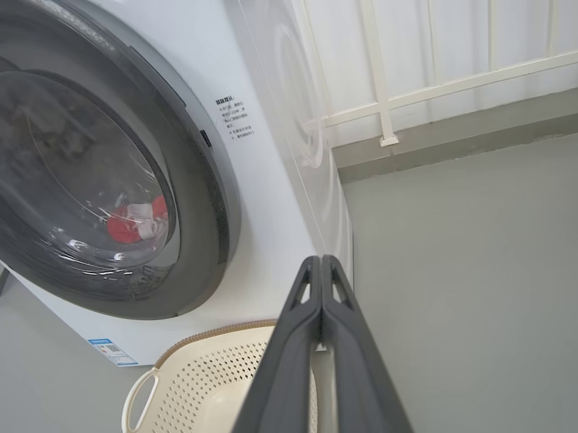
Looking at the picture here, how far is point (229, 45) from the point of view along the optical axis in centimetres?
31.5

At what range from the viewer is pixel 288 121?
43.0 cm

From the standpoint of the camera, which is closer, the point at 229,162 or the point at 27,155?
the point at 229,162

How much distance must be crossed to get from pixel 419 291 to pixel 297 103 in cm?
47.9

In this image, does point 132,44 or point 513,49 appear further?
point 513,49

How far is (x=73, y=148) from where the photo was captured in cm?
47.2

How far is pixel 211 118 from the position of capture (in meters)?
0.36

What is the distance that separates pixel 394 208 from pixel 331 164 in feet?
1.10

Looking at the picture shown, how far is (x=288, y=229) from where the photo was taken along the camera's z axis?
0.42 meters

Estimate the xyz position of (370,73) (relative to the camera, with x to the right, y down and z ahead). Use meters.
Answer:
(0.322, -0.562, 1.186)

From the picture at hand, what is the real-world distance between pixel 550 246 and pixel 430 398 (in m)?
0.46

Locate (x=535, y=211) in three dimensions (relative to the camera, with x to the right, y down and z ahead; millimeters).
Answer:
(645, -14, 720)

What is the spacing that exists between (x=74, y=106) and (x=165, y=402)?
1.624 ft

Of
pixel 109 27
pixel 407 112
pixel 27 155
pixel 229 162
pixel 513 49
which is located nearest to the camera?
pixel 109 27

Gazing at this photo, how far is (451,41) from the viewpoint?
105.6cm

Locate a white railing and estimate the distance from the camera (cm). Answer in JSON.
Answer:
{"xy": [469, 82], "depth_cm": 108.8}

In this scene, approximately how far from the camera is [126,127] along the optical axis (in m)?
0.35

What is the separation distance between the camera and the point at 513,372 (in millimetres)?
434
